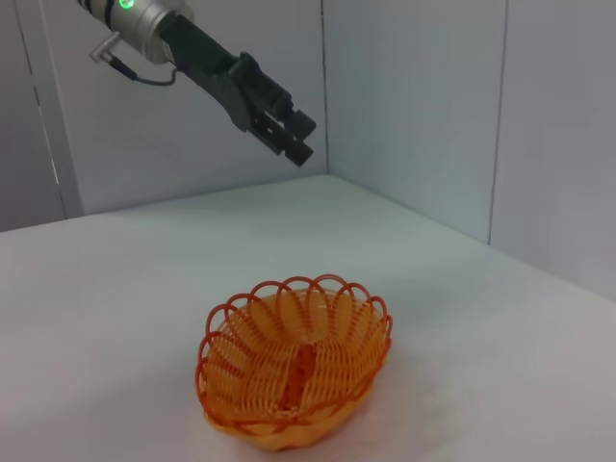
Q1. Let me know the depth of the point at column 541, row 242. Use centimetres.
A1. 59.1 cm

Q2. how much farther is the point at column 51, row 385 compared to the point at column 261, row 409
Use centimetres.
A2. 7.1 cm

Q3. What distance separates the point at column 274, row 407 from the camera, in centimetres?
A3. 38.6 cm

Q4. I'd like to know the distance between the point at column 261, row 409 and the point at column 541, row 242. Use centimetres.
A4. 35.1 cm

Q5. Next: the point at column 381, row 215 or the point at column 178, row 288, which is closer to the camera?
A5. The point at column 178, row 288

